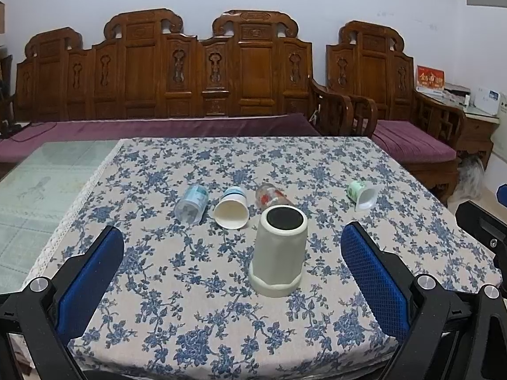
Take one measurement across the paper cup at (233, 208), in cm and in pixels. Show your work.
Physical span ≈ 6.9 cm
Opposite edges: (220, 200), (248, 218)
Apparent span = √((248 − 220)² + (218 − 200)²) = 33 px
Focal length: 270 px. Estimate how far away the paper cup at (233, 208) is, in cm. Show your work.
Distance = focal length × physical span ÷ apparent span = 270 × 6.9 ÷ 33 = 56.5 cm
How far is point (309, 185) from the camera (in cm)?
70.4
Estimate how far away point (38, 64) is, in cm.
151.4
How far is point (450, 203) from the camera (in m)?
1.341
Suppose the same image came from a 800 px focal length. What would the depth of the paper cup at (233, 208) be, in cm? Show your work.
Distance = focal length × physical span ÷ apparent span = 800 × 6.9 ÷ 33 = 167.3 cm
